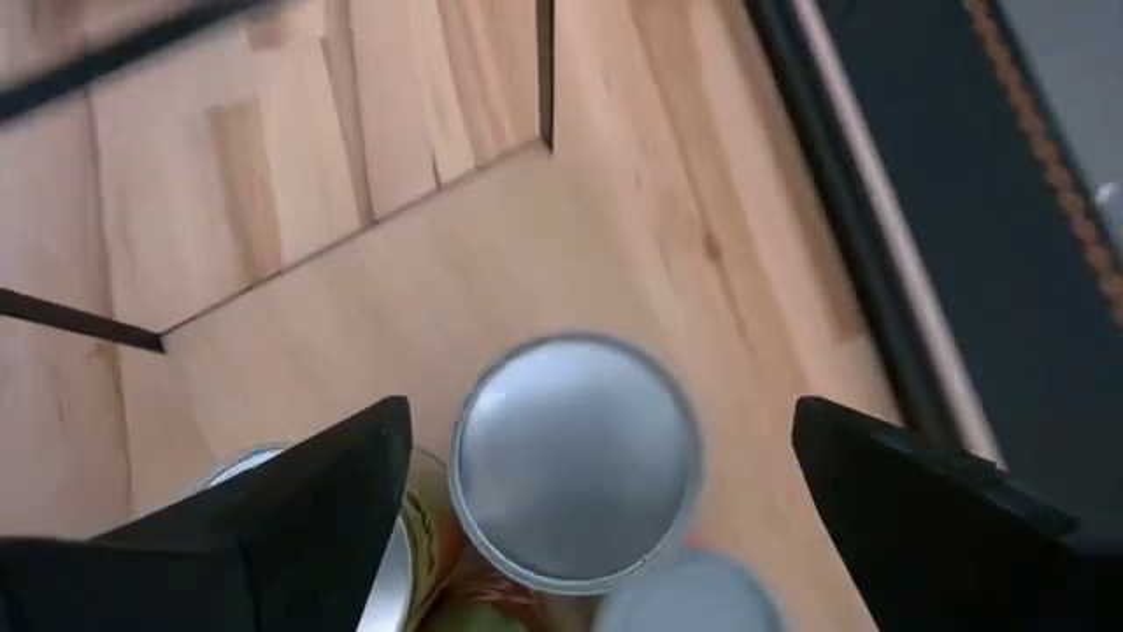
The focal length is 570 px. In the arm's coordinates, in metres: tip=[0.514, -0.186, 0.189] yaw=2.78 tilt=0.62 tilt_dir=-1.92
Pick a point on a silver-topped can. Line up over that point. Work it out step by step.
Silver-topped can: at (576, 460)
Going straight down, the gripper lands at: (597, 434)
Offset right in the picture ~ -0.006 m
Offset up in the picture ~ -0.008 m
Picture right, in the arm's axes = (cos(yaw), sin(yaw)) = (cos(2.78), sin(2.78)) = (-0.935, 0.354)
Picture up, in the arm's axes = (-sin(yaw), cos(yaw)) = (-0.354, -0.935)
Move = offset right * picture right + offset up * picture up = -0.006 * (-0.935, 0.354) + (-0.008) * (-0.354, -0.935) = (0.008, 0.005) m
New position = tip + move = (0.514, -0.186) + (0.008, 0.005) = (0.522, -0.181) m
Length of the move = sqrt(0.008**2 + 0.005**2) = 0.009 m
Lined up to begin with (within 0.02 m)? 0.009 < 0.02, so yes
